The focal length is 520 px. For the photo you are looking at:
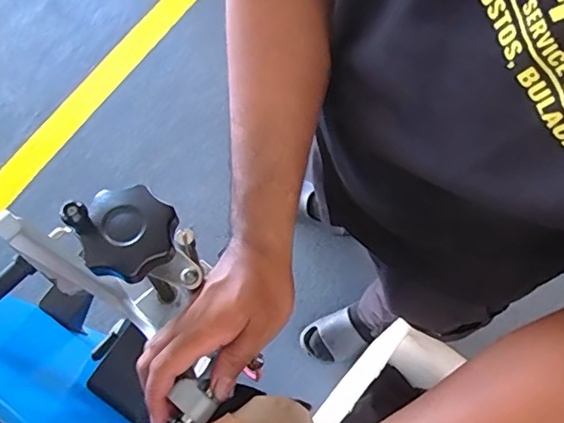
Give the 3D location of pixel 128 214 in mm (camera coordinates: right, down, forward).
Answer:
(-111, 2, 373)

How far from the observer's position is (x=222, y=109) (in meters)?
1.601

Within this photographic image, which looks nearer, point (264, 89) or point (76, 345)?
point (264, 89)

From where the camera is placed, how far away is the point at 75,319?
93.3 cm

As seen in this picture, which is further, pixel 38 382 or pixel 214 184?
pixel 214 184

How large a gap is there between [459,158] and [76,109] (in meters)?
1.567

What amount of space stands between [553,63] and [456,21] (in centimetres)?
5.3

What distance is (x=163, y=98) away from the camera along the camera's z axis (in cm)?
162.3

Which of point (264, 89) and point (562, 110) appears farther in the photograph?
point (264, 89)

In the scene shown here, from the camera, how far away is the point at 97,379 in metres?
0.547

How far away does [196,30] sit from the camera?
1.726m

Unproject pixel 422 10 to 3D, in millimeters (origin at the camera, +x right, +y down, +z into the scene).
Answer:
(68, -97, 251)

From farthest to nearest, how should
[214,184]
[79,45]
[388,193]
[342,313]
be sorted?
[79,45]
[214,184]
[342,313]
[388,193]

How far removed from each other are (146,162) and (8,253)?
474mm

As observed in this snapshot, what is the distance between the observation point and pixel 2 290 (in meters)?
0.450

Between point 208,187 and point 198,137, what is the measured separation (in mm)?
176

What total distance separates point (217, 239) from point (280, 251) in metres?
1.048

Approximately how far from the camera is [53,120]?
1611mm

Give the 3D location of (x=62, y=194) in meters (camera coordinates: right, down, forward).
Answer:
(-0.646, -0.050, 1.523)

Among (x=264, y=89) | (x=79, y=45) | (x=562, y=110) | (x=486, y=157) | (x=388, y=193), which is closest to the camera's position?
(x=562, y=110)

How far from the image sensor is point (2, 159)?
1.568 meters

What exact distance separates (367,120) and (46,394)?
31.30 inches

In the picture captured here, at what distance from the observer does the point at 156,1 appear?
1.789 metres
